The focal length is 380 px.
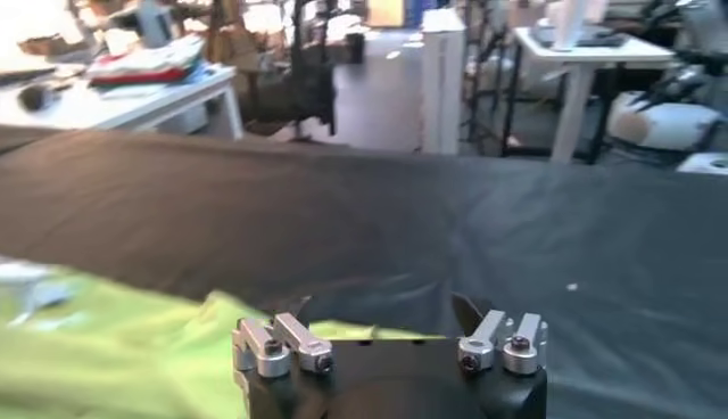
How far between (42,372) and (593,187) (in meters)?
0.596

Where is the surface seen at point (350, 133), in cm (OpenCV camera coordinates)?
(-11.1, -61.4, 281.3)

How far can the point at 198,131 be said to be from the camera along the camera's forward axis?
110.58 inches

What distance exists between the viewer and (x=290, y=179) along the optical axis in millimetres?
541

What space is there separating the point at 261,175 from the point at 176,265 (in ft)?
0.661

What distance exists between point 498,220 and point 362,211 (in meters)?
0.162

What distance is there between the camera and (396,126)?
2908 mm

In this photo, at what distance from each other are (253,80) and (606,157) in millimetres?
2086

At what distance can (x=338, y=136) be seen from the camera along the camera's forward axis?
2799 millimetres

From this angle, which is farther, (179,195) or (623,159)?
(623,159)

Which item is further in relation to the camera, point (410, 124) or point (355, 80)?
point (355, 80)

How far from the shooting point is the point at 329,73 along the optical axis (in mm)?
2037

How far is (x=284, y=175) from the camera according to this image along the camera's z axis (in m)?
0.552

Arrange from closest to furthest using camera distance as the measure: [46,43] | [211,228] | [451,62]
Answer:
1. [211,228]
2. [451,62]
3. [46,43]

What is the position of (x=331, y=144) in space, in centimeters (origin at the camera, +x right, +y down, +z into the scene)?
(-23.9, -50.2, 263.1)

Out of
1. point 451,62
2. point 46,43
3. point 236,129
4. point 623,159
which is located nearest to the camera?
point 451,62

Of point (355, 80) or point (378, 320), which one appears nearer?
point (378, 320)

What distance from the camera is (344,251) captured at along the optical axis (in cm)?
40.2

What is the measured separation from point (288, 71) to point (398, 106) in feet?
5.225

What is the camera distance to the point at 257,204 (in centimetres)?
48.9

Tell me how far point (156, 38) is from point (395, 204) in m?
2.856

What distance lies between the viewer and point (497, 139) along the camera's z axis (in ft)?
8.066

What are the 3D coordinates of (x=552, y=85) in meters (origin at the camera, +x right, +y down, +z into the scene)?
(1.621, -1.125, 3.230)
